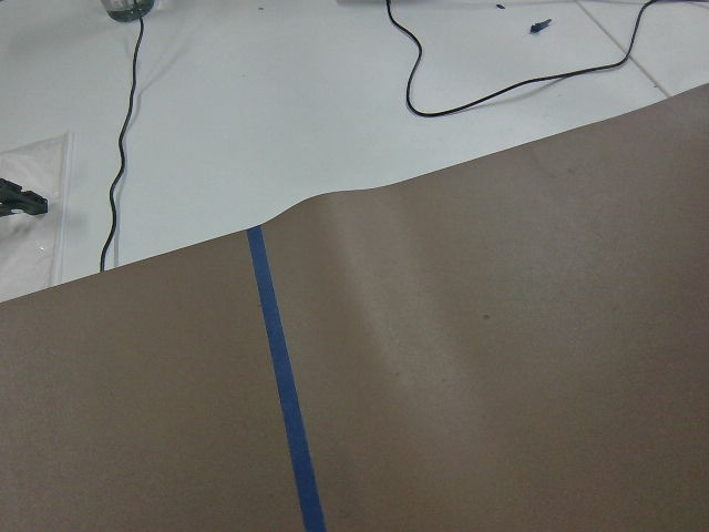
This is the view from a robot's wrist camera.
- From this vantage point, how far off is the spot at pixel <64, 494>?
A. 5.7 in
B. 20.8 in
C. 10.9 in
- C
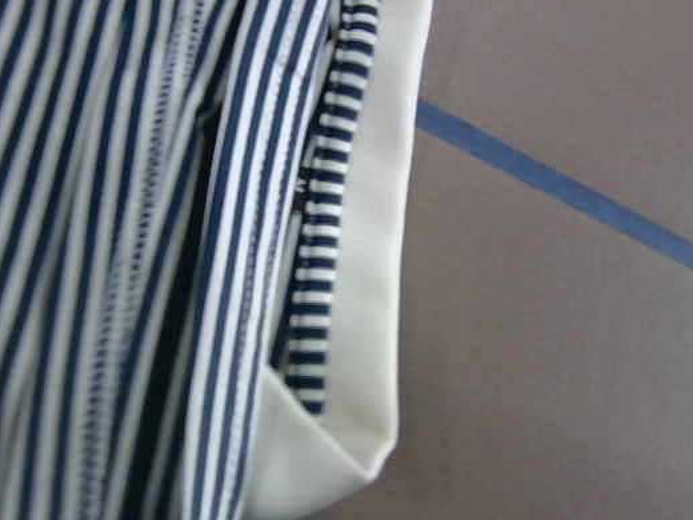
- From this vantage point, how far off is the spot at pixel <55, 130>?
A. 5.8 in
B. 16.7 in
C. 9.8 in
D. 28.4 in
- A
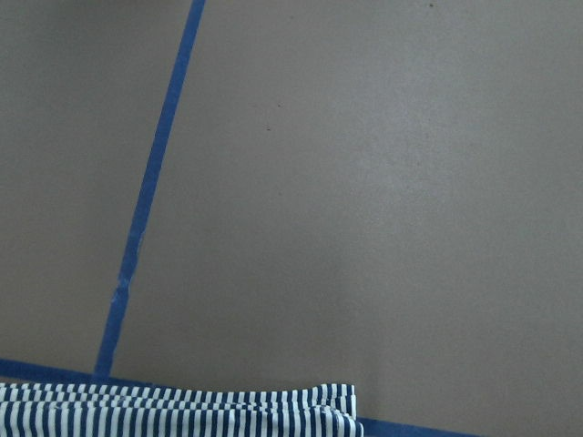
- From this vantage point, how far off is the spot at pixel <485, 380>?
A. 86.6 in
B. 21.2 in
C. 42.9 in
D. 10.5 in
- D
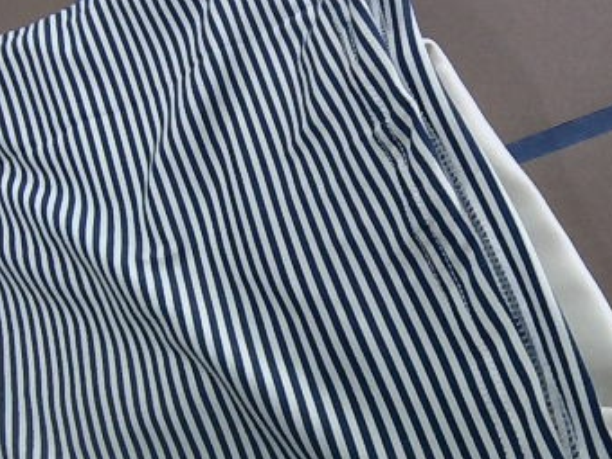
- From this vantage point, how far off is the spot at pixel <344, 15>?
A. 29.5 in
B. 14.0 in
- B
